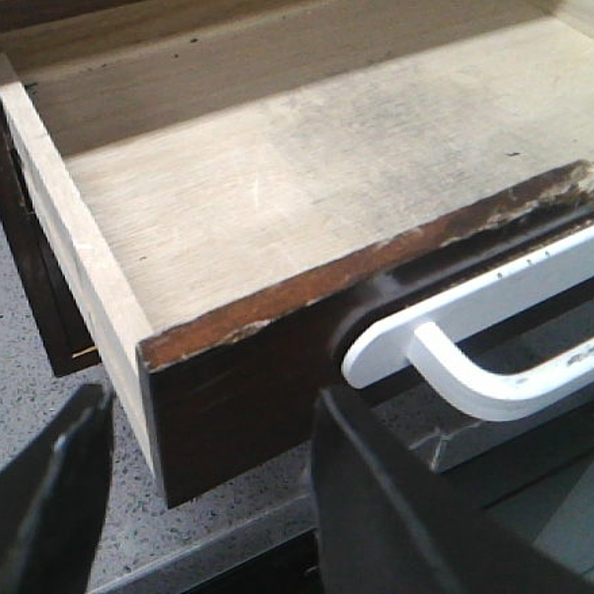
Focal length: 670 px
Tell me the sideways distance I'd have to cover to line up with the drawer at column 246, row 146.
right 0.020 m

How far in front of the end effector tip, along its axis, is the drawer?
0.223 m

